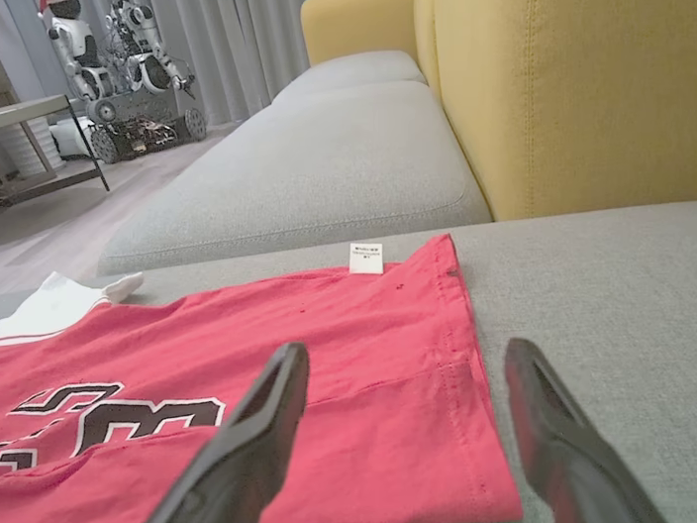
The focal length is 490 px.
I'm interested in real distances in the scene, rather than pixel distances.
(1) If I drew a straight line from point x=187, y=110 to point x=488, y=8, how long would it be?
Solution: Approximately 10.3 feet.
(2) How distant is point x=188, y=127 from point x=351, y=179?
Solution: Approximately 9.6 feet.
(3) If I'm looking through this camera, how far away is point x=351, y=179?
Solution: Approximately 2.3 feet.
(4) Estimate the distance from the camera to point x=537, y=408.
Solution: Approximately 0.3 feet.
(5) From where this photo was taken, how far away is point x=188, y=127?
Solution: Approximately 11.0 feet.
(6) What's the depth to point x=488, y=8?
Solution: Approximately 1.9 feet.
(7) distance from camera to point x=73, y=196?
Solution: Approximately 8.6 feet.
